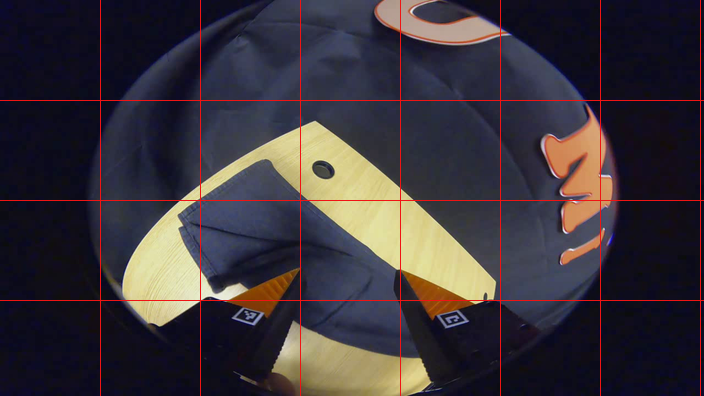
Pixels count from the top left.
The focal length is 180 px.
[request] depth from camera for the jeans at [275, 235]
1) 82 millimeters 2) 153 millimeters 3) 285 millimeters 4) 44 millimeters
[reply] 3
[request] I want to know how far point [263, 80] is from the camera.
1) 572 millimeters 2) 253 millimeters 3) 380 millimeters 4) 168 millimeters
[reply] 3
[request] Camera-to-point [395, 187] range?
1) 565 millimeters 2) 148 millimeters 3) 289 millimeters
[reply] 1
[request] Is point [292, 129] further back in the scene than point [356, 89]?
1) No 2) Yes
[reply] 2
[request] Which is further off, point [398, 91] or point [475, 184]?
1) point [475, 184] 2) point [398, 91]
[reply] 1
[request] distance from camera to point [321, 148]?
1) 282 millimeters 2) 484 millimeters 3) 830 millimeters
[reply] 2
